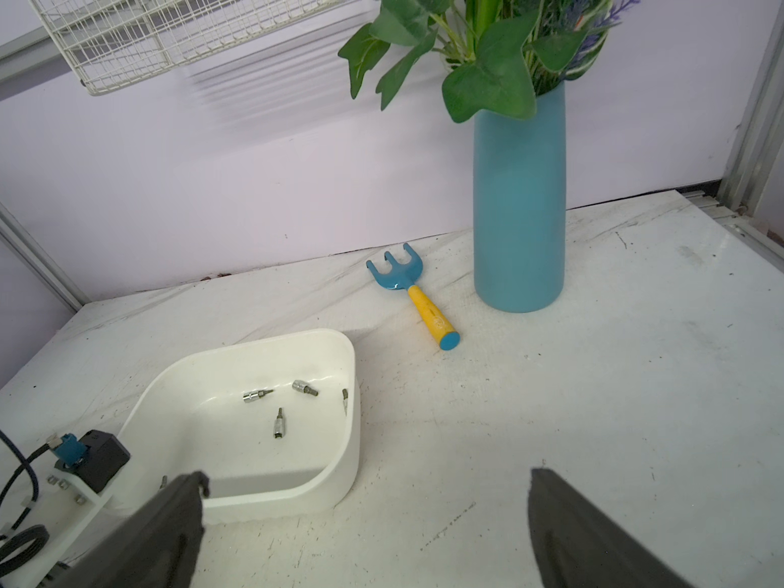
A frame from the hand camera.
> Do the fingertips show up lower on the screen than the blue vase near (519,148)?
Yes.
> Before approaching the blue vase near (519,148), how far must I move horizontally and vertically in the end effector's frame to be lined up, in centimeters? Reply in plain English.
Aligning the claw with the blue vase near (519,148) in the gripper's frame takes 13.4 cm right and 6.4 cm up.
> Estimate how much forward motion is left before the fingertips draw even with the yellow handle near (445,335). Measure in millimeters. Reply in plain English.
The yellow handle near (445,335) lies ahead of the gripper tips, along the gripper axis, by 254 mm.
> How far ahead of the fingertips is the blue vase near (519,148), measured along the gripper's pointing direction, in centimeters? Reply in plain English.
The blue vase near (519,148) lies ahead of the gripper tips, along the gripper axis, by 25.2 cm.
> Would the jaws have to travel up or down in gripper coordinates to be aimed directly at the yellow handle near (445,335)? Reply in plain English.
To aim directly at the yellow handle near (445,335), the end effector must shift, in its own frame, down.
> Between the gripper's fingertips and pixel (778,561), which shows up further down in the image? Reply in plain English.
In the image, pixel (778,561) appears further down.
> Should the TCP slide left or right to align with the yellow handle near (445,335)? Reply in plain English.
The side of the gripper that the yellow handle near (445,335) is on is the right.
